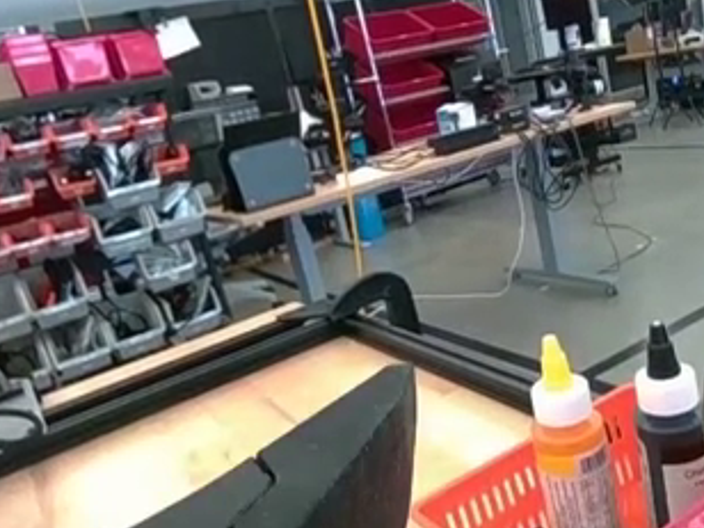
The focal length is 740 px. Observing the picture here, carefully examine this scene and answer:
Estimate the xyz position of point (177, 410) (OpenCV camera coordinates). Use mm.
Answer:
(-155, 134, 713)

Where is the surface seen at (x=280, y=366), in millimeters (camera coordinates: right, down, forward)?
(-67, 102, 756)

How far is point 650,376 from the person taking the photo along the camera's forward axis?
31.5 cm

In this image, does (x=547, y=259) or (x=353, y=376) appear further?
(x=547, y=259)

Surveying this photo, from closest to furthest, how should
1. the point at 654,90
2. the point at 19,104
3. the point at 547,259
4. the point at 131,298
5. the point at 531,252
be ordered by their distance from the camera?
the point at 19,104, the point at 131,298, the point at 547,259, the point at 531,252, the point at 654,90

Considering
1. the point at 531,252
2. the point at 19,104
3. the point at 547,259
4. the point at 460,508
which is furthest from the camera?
the point at 531,252

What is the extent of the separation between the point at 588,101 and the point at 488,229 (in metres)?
1.588

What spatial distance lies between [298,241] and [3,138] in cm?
94.9

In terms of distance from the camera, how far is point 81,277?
224.8 centimetres

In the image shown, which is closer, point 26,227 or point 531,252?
point 26,227

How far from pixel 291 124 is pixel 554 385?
84.44 inches

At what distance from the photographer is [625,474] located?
0.389 meters

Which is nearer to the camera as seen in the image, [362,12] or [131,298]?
[131,298]

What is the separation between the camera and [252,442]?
0.604 m

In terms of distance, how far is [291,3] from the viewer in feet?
16.844

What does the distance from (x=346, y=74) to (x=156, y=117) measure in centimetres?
303.4

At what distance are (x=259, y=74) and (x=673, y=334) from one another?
3.461 m

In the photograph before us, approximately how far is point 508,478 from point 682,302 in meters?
2.647

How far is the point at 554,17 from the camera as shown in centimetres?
508.9

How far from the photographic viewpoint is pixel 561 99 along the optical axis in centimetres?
316.3

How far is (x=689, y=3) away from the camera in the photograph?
5.421 meters

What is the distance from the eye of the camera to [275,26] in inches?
199.88

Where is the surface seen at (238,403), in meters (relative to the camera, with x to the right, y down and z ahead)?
(-0.098, 0.125, 0.691)
